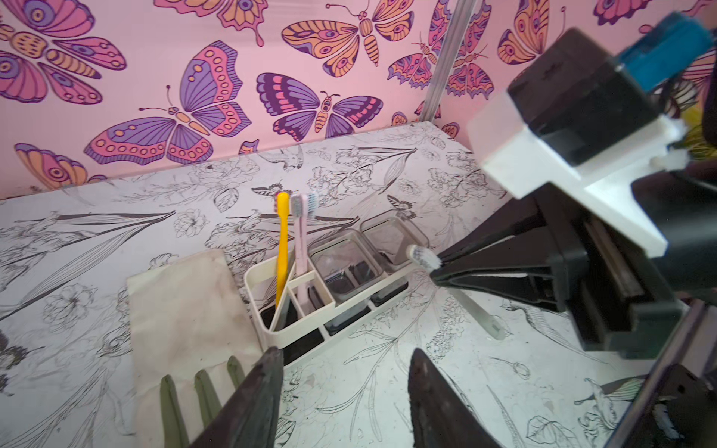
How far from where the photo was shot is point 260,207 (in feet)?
1.613

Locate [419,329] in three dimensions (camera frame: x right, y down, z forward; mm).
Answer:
(106, 150, 368)

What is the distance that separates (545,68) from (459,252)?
0.112 m

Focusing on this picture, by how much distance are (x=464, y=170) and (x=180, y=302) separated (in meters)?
0.679

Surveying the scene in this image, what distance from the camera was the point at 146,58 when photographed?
43.9 cm

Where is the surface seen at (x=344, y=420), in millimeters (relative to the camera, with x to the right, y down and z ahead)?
(-2, 214, 285)

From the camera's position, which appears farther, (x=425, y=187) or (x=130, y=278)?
(x=425, y=187)

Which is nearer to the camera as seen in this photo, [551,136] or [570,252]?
[551,136]

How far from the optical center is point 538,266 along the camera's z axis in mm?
133

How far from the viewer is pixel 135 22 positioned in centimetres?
40.7

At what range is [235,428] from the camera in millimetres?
60

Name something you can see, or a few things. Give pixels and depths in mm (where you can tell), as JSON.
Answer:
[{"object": "cups", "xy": [346, 264]}, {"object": "yellow brush", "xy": [283, 240], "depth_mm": 269}, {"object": "holder", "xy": [298, 336], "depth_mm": 252}]

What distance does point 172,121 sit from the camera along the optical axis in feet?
1.683

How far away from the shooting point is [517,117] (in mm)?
91

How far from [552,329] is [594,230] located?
37.1 centimetres

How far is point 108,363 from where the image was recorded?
0.291m

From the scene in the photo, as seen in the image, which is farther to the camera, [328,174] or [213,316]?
[328,174]

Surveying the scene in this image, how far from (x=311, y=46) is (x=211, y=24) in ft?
0.661
